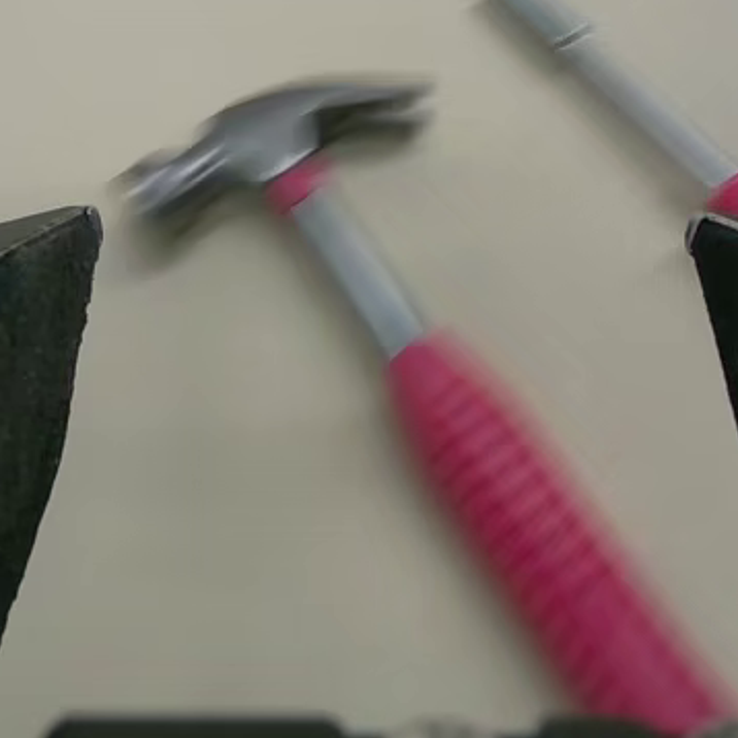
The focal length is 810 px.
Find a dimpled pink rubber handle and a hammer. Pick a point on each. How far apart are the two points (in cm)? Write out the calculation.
Dimpled pink rubber handle: at (528, 518), depth: about 14.1 cm
Hammer: at (625, 662), depth: about 12.8 cm
Difference in the image plane: about 2.3 cm
Depth difference = 14.1 - 12.8 = 1.3 cm
Straight-line distance = sqrt(difference in the image plane^2 + depth difference^2) = sqrt(2.3^2 + 1.3^2) = 2.6 cm
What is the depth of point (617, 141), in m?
0.200
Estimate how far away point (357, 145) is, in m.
0.210
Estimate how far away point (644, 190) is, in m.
0.191
